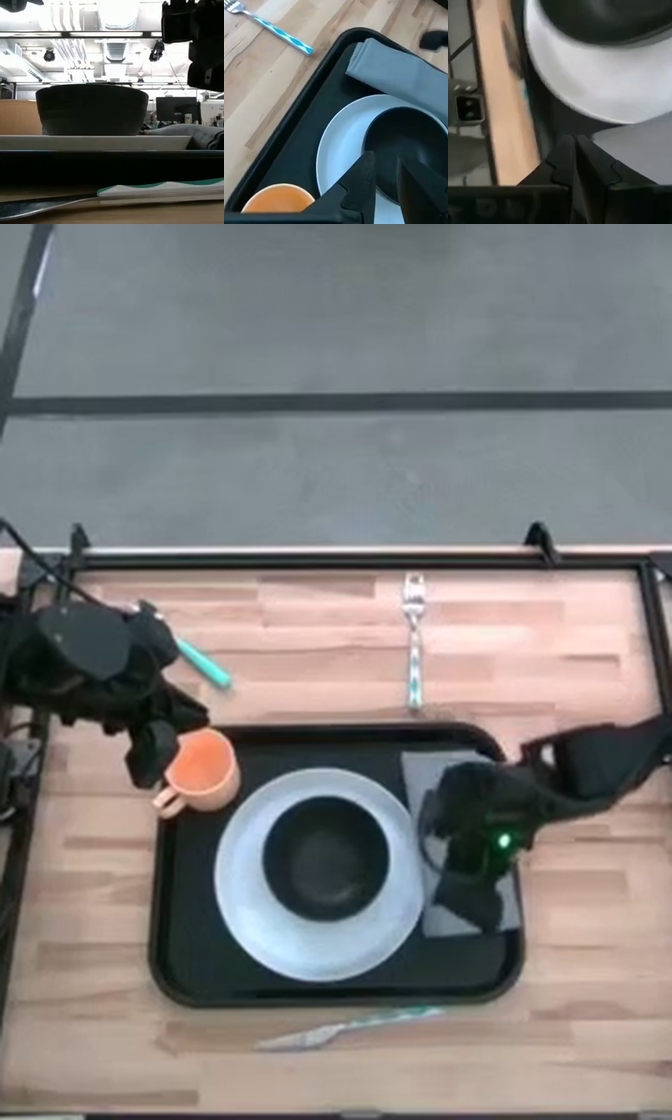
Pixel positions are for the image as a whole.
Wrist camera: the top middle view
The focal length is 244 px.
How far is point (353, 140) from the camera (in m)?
0.420
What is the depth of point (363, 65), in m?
0.471
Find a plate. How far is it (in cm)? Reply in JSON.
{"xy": [340, 144], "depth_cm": 40.9}
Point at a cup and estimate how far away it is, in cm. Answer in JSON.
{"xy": [276, 198], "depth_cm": 28.0}
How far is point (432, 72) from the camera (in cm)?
52.0
